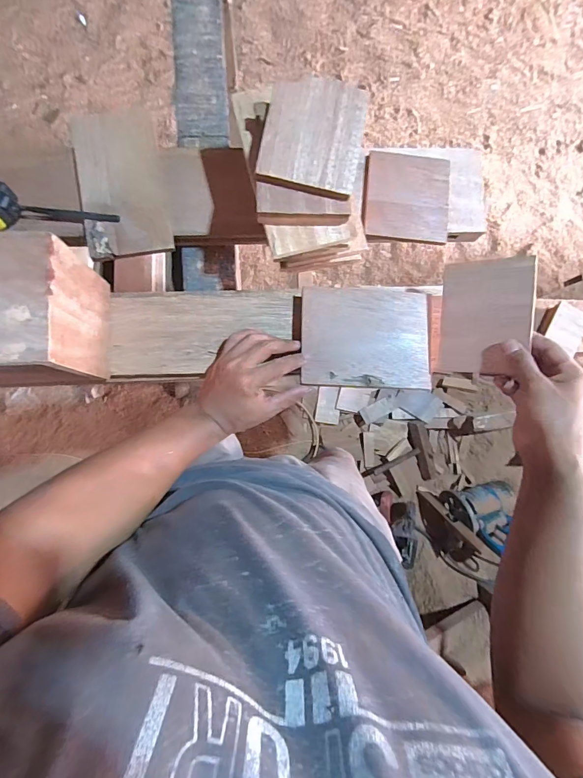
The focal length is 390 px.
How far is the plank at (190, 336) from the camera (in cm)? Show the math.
Endpoints: (110, 337), (291, 332)
Real size ≈ 24.8 cm
Size in pixels = sqrt((291 - 110)^2 + (337 - 332)^2) = 181 px
Depth = focal length * real size / size in pixels = 390 * 24.8 / 181 = 53.4 cm
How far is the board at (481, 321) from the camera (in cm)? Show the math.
Endpoints: (481, 260), (481, 372)
Real size ≈ 13.9 cm
Size in pixels = 372 - 260 = 112 px
Depth = focal length * real size / size in pixels = 390 * 13.9 / 112 = 48.4 cm
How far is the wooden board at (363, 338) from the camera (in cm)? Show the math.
Endpoints: (293, 336), (429, 336)
Real size ≈ 18.1 cm
Size in pixels = 429 - 293 = 136 px
Depth = focal length * real size / size in pixels = 390 * 18.1 / 136 = 51.9 cm
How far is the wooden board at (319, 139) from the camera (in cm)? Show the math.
Endpoints: (326, 78), (303, 192)
Real size ≈ 13.0 cm
Size in pixels = sqrt((326 - 303)^2 + (192 - 78)^2) = 116 px
Depth = focal length * real size / size in pixels = 390 * 13.0 / 116 = 43.7 cm
